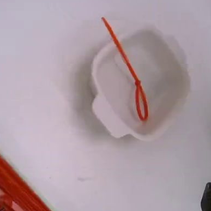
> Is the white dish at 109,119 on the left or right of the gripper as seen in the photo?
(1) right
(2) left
(1)
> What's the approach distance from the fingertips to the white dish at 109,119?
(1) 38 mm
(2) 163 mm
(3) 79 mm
(2)
